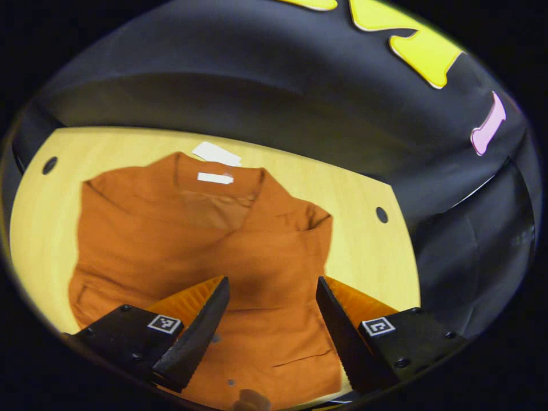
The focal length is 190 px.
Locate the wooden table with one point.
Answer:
(44, 228)

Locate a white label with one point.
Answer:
(215, 178)

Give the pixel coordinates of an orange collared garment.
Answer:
(198, 246)

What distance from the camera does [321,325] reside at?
21.9 cm

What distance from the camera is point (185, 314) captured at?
0.082m

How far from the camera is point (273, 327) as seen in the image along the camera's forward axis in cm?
20.1

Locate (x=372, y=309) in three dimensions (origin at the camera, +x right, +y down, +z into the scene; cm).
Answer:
(6.3, 7.5, 8.6)

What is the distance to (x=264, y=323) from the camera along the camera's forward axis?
20.1 cm

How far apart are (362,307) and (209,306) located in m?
0.101

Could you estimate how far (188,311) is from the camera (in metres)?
0.085

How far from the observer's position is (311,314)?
231 mm

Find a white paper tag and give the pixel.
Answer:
(216, 153)

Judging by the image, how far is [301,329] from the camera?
0.207m

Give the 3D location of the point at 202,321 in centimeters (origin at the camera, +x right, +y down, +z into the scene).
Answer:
(-4.3, 7.7, 8.1)

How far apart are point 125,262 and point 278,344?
24.6 centimetres

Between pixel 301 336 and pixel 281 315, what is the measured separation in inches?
1.98

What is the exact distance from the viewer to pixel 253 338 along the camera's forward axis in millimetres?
181
